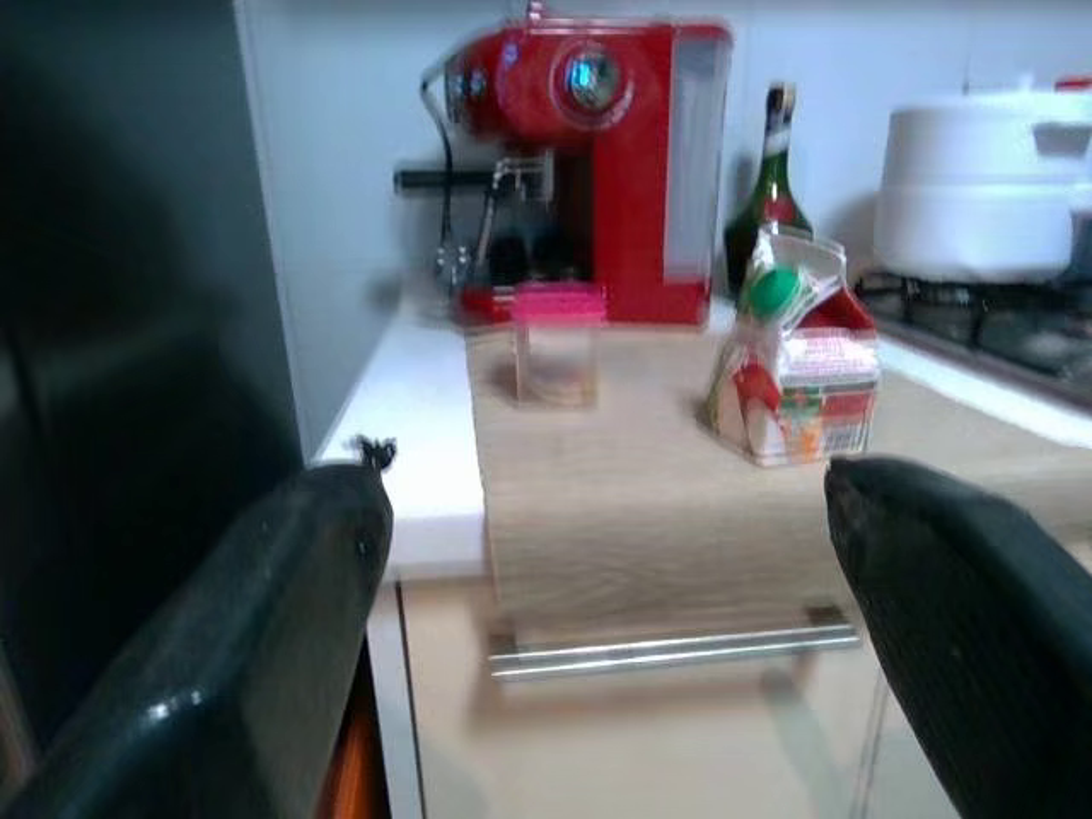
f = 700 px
- how far and which way, in camera directions (left/right, up/down, forward/back), is the bottle @ (x=772, y=162) from the red coffee machine @ (x=589, y=169)?
(1) right 20.8cm / up 4.9cm / forward 12.0cm
(2) right 20.8cm / down 4.9cm / forward 12.0cm
(3) left 20.8cm / down 4.9cm / forward 12.0cm
(4) left 20.8cm / up 4.9cm / forward 12.0cm
- (1)
- The direction from the bottle to the carton @ (x=792, y=377) in the image: down or up?
(1) down
(2) up
- (1)
- In comparison to the red coffee machine @ (x=589, y=169), how is the carton @ (x=792, y=377) placed relative to the camera: closer or farther?
(1) farther
(2) closer
- (2)
- The red coffee machine @ (x=589, y=169) stays where it is. Does the carton @ (x=792, y=377) need to be moved left or right to reach it?
(1) right
(2) left
- (2)
- Given a maximum jaw aperture of 11cm, is the carton @ (x=792, y=377) too wide to be grasped between the jaws?
(1) No
(2) Yes
- (1)
